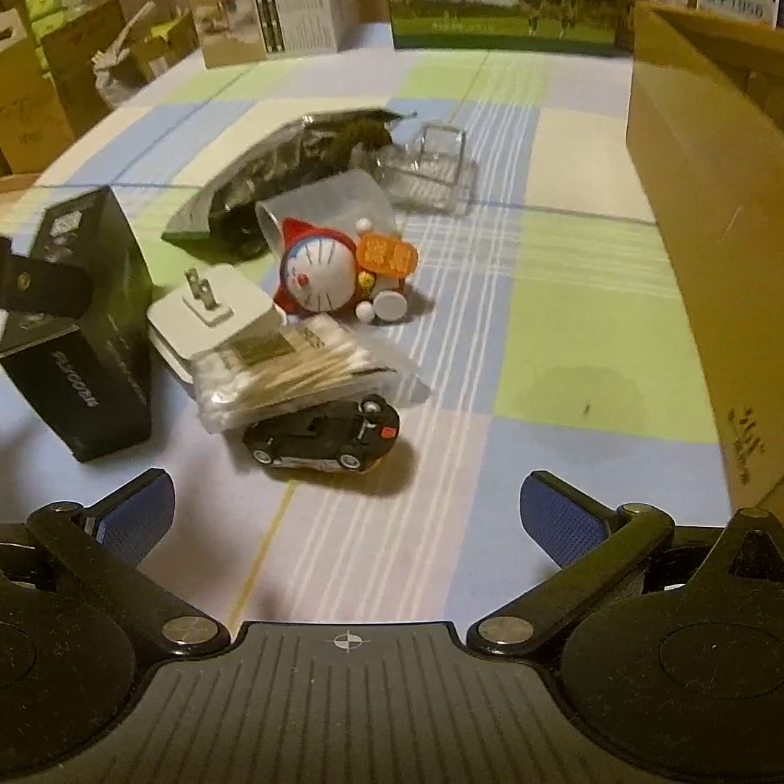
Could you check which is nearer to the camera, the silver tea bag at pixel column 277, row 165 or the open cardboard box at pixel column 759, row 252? The open cardboard box
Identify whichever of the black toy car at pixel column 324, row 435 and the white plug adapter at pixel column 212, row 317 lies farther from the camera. The white plug adapter
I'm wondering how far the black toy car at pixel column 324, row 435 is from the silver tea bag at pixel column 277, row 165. Around 19.7 cm
